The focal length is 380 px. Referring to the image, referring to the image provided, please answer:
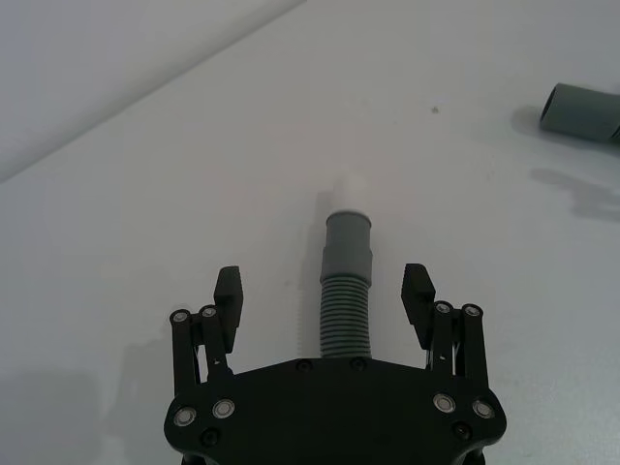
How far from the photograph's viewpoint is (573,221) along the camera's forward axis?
0.793ft

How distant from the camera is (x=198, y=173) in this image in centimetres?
27.6

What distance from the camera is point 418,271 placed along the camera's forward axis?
0.545 ft

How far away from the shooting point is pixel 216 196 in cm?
26.4

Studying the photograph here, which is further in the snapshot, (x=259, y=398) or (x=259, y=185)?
(x=259, y=185)

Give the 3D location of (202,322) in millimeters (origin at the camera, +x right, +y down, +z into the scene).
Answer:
(-41, 34, 147)

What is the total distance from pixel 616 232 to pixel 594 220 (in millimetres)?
14

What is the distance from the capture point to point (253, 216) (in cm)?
25.3

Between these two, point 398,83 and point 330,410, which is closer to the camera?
point 330,410

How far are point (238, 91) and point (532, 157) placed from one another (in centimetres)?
23.2

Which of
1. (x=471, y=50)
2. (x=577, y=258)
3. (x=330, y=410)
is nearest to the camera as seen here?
(x=330, y=410)

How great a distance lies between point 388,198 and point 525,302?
10.0cm

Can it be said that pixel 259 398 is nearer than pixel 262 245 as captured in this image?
Yes

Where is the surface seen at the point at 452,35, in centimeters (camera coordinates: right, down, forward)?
(12.9, -17.8, 33.8)

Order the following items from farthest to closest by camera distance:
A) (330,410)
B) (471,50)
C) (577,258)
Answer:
1. (471,50)
2. (577,258)
3. (330,410)

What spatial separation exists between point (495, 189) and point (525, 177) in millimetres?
25

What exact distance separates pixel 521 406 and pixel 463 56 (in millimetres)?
274

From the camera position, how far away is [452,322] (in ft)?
0.48

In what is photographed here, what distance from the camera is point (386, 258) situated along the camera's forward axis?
0.23 meters

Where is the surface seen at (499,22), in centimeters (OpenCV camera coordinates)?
(17.6, -19.6, 35.0)

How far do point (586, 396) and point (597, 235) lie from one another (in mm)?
103

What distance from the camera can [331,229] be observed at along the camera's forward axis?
0.21m

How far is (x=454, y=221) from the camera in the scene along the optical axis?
0.789 feet
